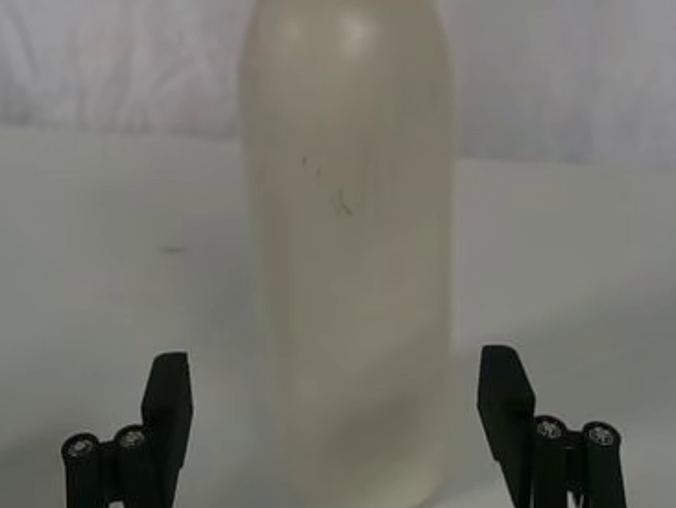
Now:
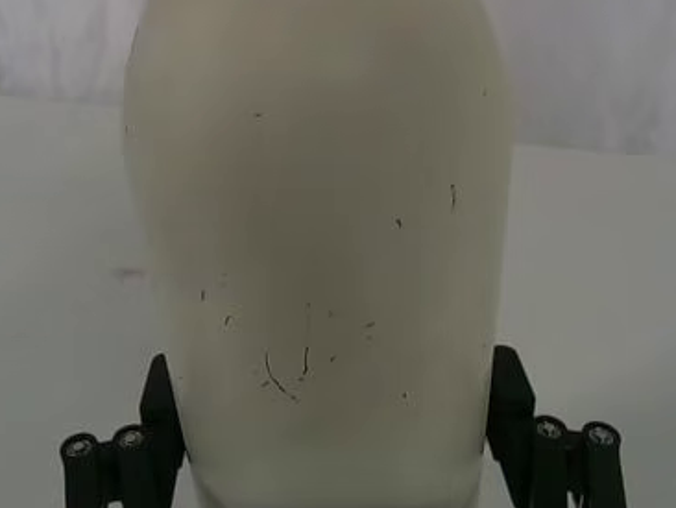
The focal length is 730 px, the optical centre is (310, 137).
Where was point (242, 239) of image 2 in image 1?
[333, 113]
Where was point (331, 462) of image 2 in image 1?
[372, 252]
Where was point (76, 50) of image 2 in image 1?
[101, 90]
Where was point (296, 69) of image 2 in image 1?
[364, 23]
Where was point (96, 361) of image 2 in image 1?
[156, 308]
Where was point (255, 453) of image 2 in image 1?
[329, 250]
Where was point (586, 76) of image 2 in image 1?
[530, 104]
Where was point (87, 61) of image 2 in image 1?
[111, 99]
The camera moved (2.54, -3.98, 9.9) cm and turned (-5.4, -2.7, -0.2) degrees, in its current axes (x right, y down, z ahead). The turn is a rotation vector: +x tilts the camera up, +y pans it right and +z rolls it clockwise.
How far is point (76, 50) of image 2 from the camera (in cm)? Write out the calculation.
Same point in image 1: (101, 90)
Lens distortion: small
With the camera's turn undone = (101, 90) rotated by (5.4, 2.7, 0.2) degrees = (136, 21)
Disparity in x = 136 − 76 = 60 px
Pixels from centre = 136 − 310 = -174 px
Depth = (focal length × move right − pixels from centre × move ahead) / disparity = (730 × 2.54 − (-174) × 9.9) / 60 = (1854.2 − (-1722.6)) / 60 = 3576.8 / 60 = 59.6 cm
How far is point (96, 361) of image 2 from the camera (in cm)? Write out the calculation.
Same point in image 1: (156, 308)
Lens distortion: small
With the camera's turn undone = (156, 308) rotated by (5.4, 2.7, 0.2) degrees = (193, 235)
Disparity in y = 235 − 361 = -126 px
Pixels from centre = 235 − 137 = 98 px
Depth = (focal length × move down − pixels from centre × move ahead) / disparity = (730 × (-3.98) − 98 × 9.9) / (-126) = (-2905.4 − 970.2) / (-126) = -3875.6 / (-126) = 30.8 cm
